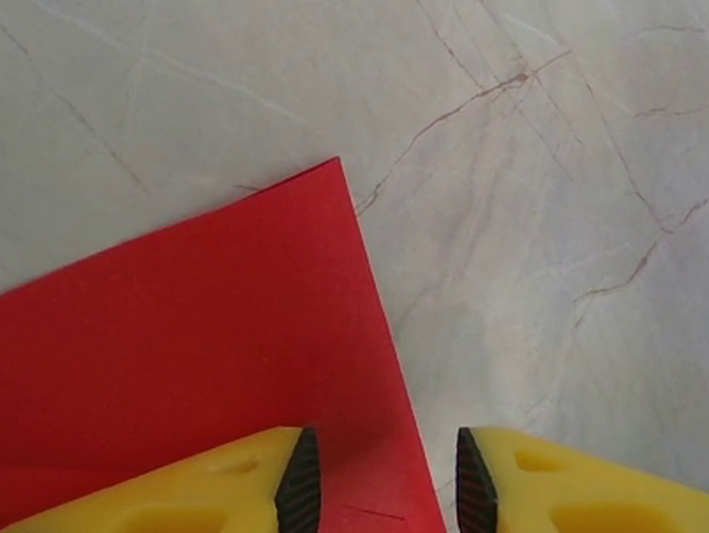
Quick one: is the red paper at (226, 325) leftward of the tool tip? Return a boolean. True
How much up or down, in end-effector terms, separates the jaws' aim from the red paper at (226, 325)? 0.021 meters up
